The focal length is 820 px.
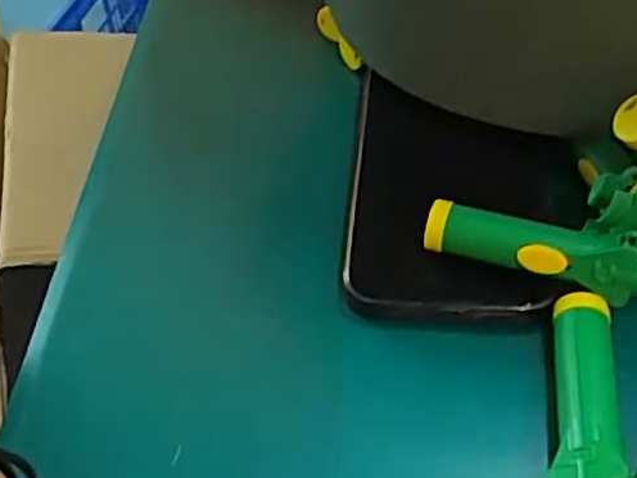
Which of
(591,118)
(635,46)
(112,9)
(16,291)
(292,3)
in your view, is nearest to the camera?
(635,46)

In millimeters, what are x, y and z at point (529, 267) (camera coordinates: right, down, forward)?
(75, 10, 294)

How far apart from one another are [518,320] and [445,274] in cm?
3.2

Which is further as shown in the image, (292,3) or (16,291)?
(16,291)

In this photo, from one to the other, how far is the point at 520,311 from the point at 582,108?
0.089 m

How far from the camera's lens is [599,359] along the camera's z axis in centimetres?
27.8

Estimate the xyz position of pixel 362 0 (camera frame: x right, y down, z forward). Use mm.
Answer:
(19, -104, 360)

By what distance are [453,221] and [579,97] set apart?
0.074 m

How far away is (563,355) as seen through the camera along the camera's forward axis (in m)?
0.282

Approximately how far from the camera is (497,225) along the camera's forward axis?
11.87 inches

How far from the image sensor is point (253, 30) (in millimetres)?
527

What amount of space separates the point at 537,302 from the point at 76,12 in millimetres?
1215

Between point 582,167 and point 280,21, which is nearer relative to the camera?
point 582,167

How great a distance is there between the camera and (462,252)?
30.8 centimetres

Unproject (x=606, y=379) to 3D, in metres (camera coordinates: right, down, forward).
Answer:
(0.095, 0.046, 0.273)

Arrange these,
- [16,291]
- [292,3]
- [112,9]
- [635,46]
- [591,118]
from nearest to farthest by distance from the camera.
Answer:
[635,46]
[591,118]
[292,3]
[16,291]
[112,9]

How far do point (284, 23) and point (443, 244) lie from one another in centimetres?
26.5

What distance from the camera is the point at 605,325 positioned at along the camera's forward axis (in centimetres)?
28.4

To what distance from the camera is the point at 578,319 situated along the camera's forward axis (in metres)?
0.287

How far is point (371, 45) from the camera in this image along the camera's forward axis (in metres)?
0.389

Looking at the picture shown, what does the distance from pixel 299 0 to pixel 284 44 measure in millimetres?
35

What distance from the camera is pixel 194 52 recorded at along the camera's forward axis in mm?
544

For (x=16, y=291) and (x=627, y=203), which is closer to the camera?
(x=627, y=203)
